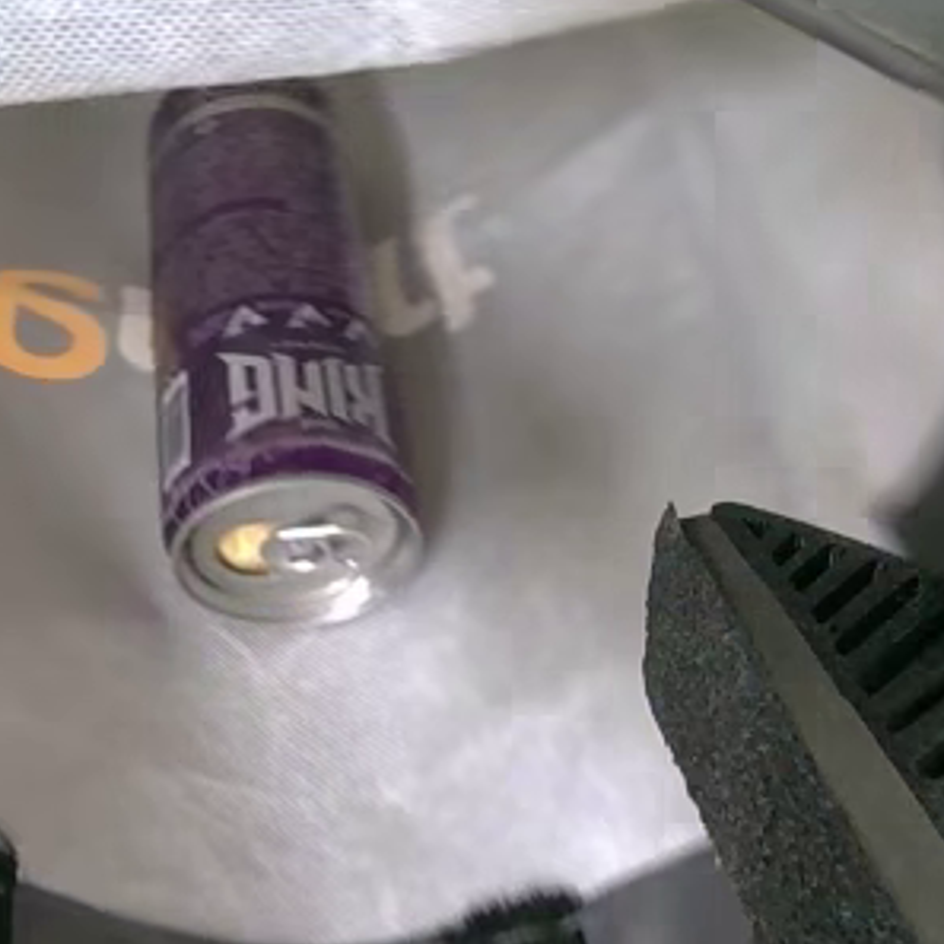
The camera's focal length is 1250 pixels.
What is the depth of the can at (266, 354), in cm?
29.4
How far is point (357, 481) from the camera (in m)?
0.268
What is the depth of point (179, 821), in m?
0.256
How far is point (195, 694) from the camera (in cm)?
27.8
